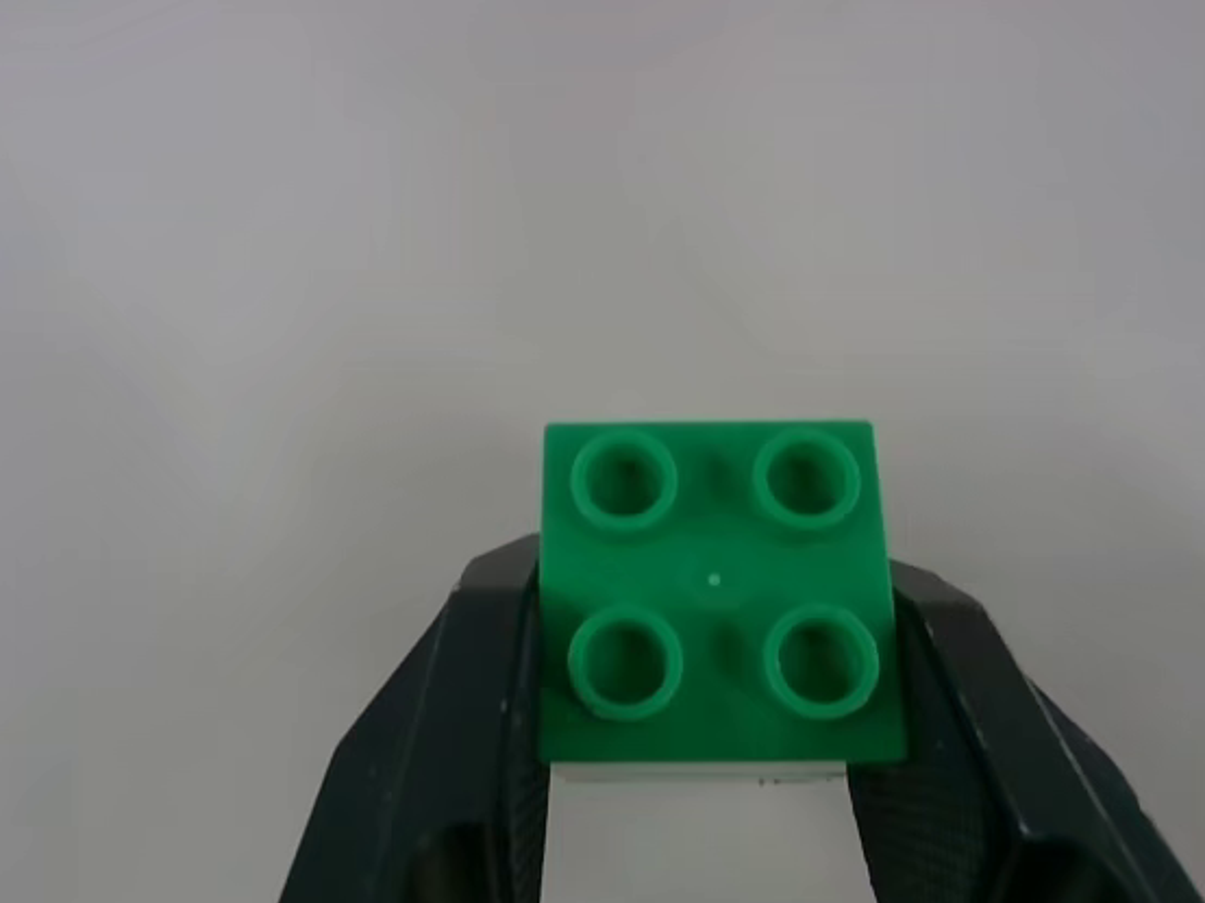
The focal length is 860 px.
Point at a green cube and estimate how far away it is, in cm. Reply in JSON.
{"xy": [716, 595], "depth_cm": 7.8}
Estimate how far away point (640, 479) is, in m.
0.083
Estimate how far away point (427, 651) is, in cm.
7.0
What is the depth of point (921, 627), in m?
0.073
